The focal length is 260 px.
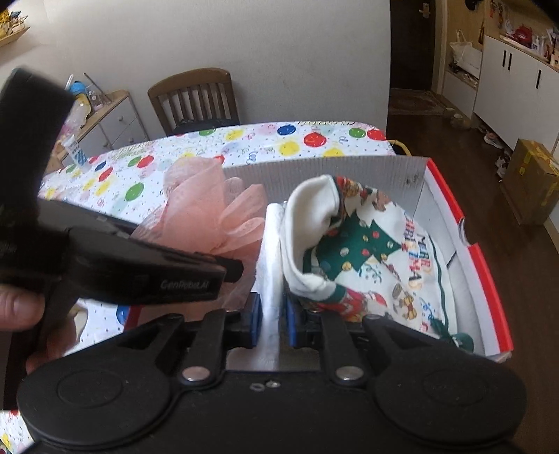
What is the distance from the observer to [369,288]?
0.16m

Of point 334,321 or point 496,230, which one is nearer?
point 334,321

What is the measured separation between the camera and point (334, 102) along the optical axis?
1.10 meters

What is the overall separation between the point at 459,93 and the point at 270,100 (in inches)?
82.04

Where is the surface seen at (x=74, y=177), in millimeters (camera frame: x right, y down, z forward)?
(-583, -179, 581)

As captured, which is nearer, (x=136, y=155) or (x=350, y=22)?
(x=136, y=155)

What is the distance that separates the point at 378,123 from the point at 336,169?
3.762ft

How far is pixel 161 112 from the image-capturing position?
111.1 centimetres

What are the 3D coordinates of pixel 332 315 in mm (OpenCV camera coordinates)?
(22, 29, 93)

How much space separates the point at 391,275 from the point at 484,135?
100.44 inches

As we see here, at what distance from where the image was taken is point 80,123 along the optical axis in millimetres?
754

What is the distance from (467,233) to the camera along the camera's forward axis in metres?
1.11

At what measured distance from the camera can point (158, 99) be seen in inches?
41.36

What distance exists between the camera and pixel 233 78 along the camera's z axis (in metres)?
1.02

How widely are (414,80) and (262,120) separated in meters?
2.17

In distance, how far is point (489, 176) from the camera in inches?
53.06

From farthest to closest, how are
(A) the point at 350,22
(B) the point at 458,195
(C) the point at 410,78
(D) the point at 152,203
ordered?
(C) the point at 410,78 > (B) the point at 458,195 > (A) the point at 350,22 > (D) the point at 152,203

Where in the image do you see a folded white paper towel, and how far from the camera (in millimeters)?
(273, 251), 142 millimeters
